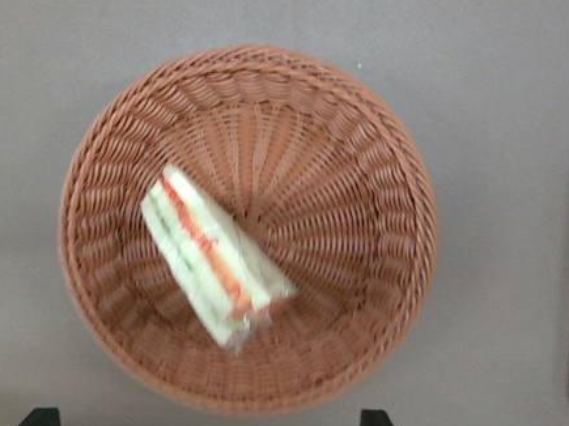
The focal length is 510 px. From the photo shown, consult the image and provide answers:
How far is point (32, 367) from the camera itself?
0.460 meters

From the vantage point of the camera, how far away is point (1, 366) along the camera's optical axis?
0.459 metres

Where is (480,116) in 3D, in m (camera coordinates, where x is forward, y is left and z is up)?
(0.433, -0.160, 0.078)

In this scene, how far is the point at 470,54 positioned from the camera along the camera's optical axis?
424mm

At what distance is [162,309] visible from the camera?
44.1 centimetres

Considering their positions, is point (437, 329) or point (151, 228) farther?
point (437, 329)

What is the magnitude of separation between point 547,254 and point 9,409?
0.524 meters

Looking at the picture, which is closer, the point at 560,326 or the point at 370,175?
the point at 370,175

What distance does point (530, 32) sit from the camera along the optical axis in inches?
16.64

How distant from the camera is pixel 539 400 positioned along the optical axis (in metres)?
0.483

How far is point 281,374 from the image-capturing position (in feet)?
1.424

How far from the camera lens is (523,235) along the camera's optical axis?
1.486ft

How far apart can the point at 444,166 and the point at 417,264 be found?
0.096 metres

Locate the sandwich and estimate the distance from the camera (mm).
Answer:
[216,254], 347 mm

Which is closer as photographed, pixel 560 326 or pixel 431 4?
pixel 431 4

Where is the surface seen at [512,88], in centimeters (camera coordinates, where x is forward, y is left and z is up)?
(43.0, -18.3, 10.0)

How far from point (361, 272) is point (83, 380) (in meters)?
0.283

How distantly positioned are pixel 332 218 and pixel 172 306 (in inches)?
6.31
